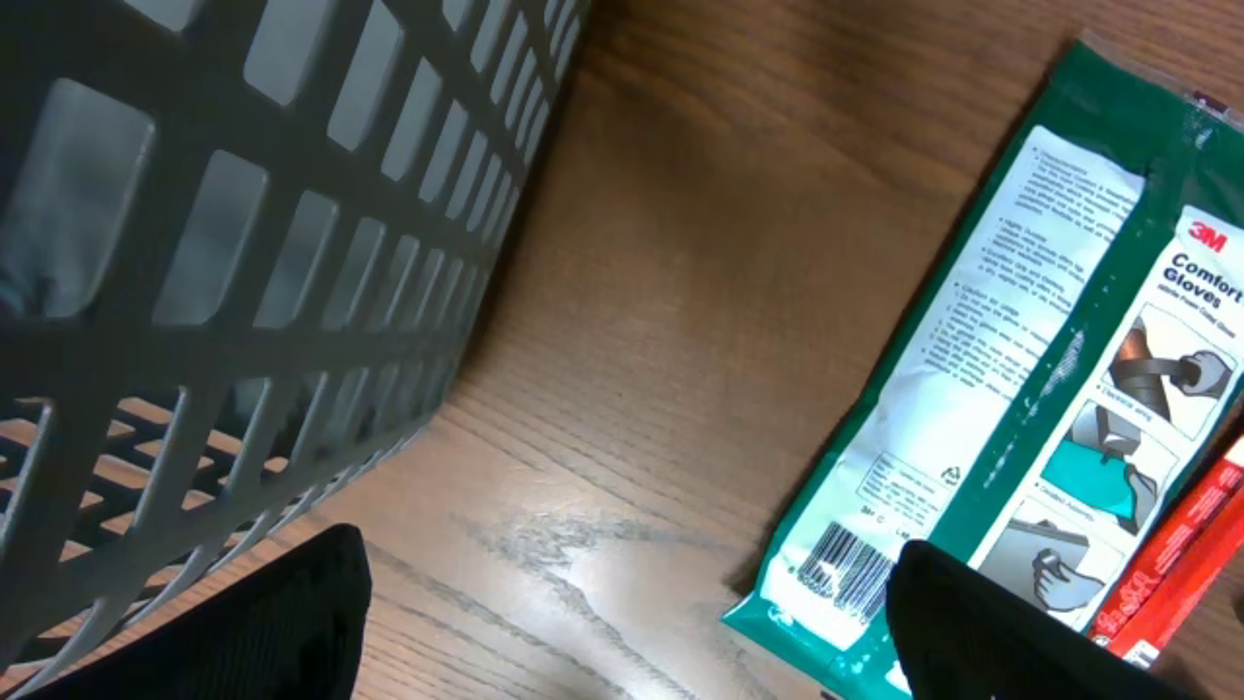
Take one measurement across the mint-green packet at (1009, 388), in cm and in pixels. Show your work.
Real size ≈ 13.7 cm
Endpoints: (900, 323), (1179, 491)
Apparent size = √((1179 - 900)² + (491 - 323)²) = 326 px
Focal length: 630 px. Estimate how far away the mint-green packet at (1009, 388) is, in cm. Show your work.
Distance from the camera = focal length · real size / apparent size = 630 · 13.7 / 326 = 26.5 cm
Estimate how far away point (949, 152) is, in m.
0.288
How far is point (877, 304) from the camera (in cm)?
28.9
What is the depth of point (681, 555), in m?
0.294
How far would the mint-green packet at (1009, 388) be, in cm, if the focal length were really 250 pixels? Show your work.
Distance from the camera = focal length · real size / apparent size = 250 · 13.7 / 326 = 10.5 cm
